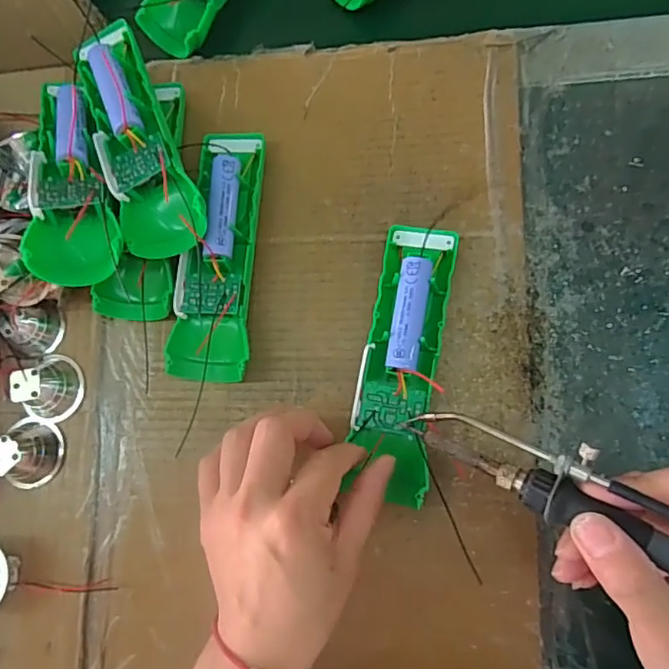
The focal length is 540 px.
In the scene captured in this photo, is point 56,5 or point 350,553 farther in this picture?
point 56,5

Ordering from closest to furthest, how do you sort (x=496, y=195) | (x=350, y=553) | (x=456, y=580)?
(x=350, y=553) < (x=456, y=580) < (x=496, y=195)

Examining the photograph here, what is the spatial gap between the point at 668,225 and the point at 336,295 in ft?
0.660

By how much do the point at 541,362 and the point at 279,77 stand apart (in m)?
0.250

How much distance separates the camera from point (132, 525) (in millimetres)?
333

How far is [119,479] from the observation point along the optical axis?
33.8cm

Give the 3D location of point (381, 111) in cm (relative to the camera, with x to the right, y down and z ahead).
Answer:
(3.0, -14.5, 35.7)

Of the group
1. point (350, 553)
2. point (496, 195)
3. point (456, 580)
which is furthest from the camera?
point (496, 195)

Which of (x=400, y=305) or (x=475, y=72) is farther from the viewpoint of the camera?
(x=475, y=72)

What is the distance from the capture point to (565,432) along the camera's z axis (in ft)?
1.045

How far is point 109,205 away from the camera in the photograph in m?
0.312

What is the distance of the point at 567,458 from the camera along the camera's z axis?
0.239m

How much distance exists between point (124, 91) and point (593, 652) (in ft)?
1.358

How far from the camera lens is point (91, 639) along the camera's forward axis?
1.031ft

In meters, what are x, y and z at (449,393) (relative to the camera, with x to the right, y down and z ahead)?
(0.069, 0.036, 0.326)

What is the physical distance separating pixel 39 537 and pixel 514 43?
0.427m

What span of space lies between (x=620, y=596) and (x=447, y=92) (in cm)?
29.5

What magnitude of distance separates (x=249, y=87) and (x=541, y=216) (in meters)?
0.211

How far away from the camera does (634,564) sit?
21.4 cm

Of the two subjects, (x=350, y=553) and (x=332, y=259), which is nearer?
(x=350, y=553)

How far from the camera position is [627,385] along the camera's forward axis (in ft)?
1.044

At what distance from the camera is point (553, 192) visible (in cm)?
34.0

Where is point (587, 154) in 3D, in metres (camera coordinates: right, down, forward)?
(0.155, -0.111, 0.340)
